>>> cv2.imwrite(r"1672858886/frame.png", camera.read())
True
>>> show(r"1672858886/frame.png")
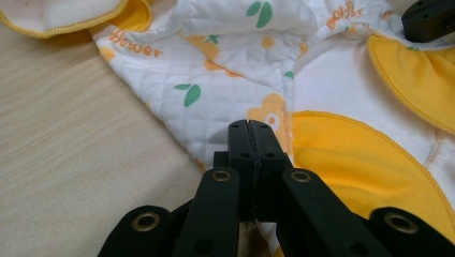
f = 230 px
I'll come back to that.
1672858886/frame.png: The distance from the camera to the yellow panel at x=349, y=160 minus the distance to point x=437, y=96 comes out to -0.03 meters.
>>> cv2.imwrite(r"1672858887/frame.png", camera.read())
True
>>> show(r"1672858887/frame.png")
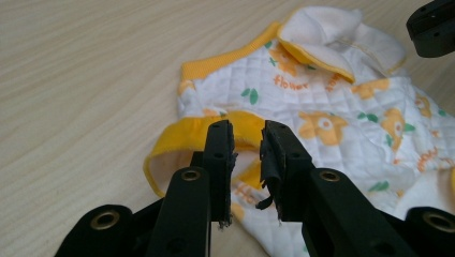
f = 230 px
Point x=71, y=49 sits 0.20 meters from the camera.
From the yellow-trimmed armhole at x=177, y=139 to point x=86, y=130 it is 0.09 meters.
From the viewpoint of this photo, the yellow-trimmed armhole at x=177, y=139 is 0.12 meters away.
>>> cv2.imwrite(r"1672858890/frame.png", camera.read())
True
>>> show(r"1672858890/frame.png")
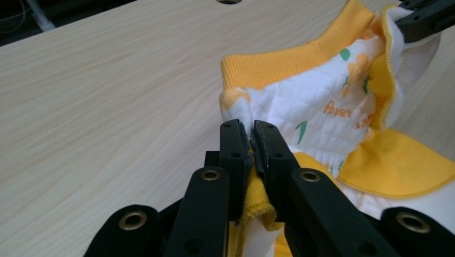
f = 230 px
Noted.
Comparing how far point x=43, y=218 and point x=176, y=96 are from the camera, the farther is point x=176, y=96.
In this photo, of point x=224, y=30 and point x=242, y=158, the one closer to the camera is point x=242, y=158.
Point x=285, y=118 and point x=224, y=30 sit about 0.28 meters from each other.
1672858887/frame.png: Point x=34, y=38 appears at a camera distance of 0.20 meters.
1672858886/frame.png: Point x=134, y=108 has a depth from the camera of 0.12 meters.
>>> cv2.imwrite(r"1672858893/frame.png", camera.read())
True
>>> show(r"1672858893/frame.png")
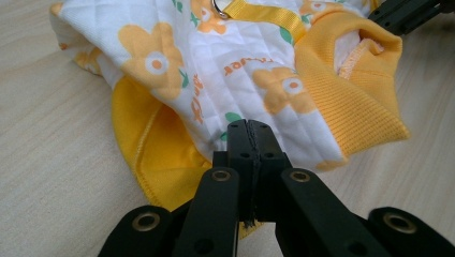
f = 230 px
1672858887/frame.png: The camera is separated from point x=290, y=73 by 0.18 meters.
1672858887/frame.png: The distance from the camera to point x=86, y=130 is 0.17 meters.
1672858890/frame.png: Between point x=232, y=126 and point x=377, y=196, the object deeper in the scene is point x=377, y=196.
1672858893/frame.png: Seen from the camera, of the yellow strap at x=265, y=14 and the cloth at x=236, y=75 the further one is the yellow strap.
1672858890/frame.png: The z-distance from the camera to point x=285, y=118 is 0.11 meters.
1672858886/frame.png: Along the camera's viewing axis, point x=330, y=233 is 0.05 meters out.
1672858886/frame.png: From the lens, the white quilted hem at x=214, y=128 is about 0.10 meters away.
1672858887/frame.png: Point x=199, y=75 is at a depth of 0.18 meters.
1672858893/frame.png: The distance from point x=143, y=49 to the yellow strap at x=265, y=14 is 0.10 meters.
